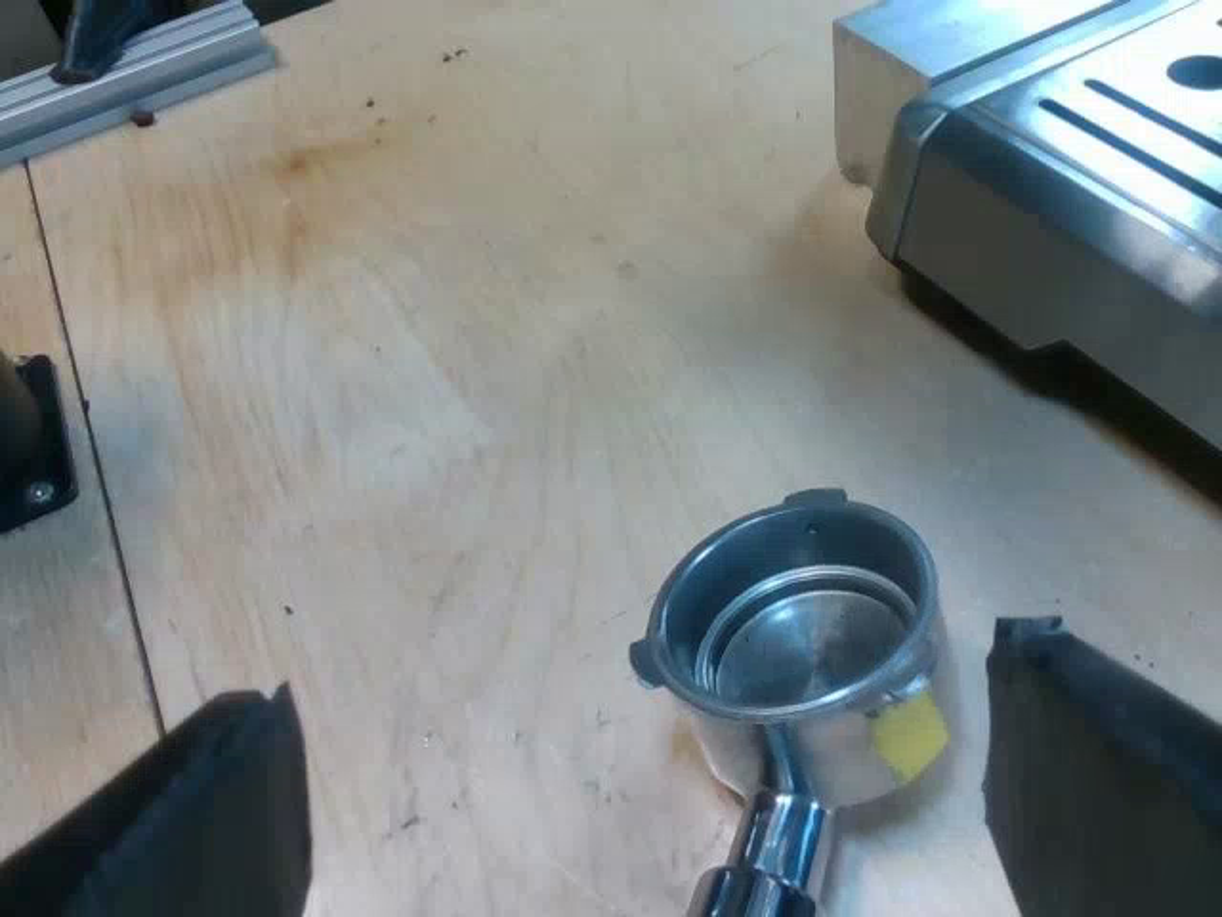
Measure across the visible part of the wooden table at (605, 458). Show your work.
Real size ≈ 31.0 cm
Edge pixels: (77, 458), (1152, 458)
Apparent size = 1152 − 77 = 1075 px
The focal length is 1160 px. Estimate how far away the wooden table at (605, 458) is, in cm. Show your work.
Distance from the camera = focal length × real size ÷ apparent size = 1160 × 31.0 ÷ 1075 = 33.5 cm
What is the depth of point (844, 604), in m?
0.26
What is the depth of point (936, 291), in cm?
35.6
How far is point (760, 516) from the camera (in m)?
0.25
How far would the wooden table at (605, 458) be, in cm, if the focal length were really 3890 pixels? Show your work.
Distance from the camera = focal length × real size ÷ apparent size = 3890 × 31.0 ÷ 1075 = 112.2 cm
